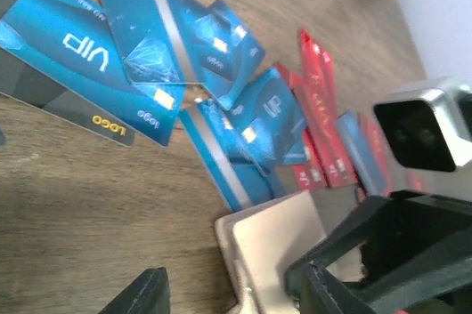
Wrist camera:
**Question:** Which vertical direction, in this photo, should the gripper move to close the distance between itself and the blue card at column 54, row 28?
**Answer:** up

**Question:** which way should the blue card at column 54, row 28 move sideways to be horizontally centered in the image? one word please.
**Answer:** right

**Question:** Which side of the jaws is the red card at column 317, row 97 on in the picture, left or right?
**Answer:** right

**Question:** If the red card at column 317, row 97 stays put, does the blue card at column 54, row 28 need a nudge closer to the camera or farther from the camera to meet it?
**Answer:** farther

